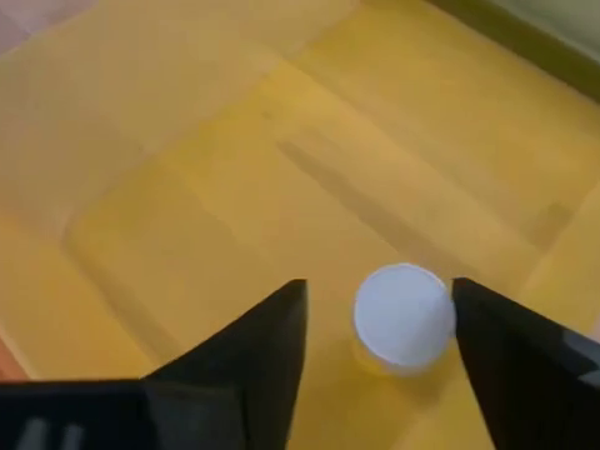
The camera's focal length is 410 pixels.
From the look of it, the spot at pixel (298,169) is 0.19 metres from the camera.
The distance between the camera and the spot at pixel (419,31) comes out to 0.23 metres.
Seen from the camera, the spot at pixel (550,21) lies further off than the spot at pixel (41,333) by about 0.04 metres.
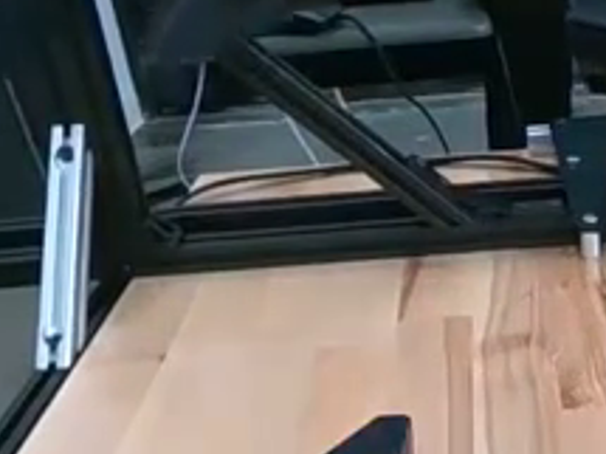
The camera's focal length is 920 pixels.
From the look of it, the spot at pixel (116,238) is 0.63 metres from the camera.
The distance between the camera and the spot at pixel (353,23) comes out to 0.96 metres.
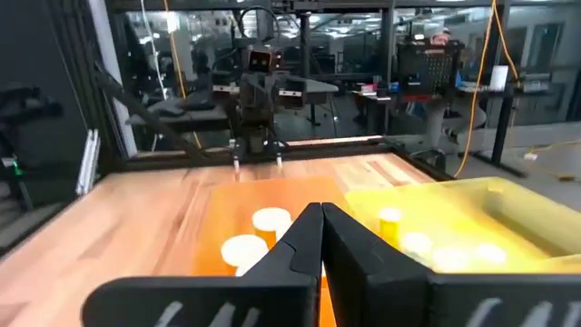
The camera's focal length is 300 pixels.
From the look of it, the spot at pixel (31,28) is 0.61 metres from the camera.
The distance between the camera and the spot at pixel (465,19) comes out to 3.63 metres.
